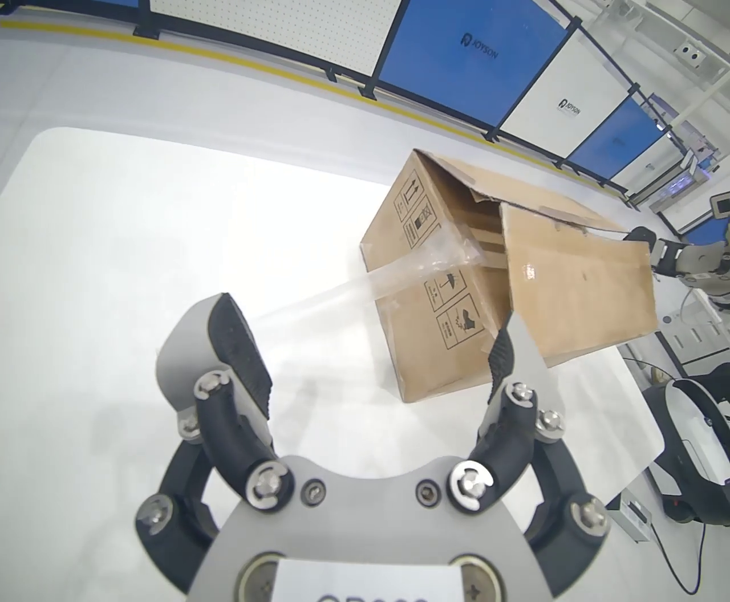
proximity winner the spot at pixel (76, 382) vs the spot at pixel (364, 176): The spot at pixel (76, 382)
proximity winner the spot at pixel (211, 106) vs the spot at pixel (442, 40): The spot at pixel (211, 106)
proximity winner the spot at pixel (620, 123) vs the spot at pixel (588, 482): The spot at pixel (588, 482)
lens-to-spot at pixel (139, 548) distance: 0.2 metres
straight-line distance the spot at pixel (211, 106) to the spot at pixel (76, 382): 1.7 metres
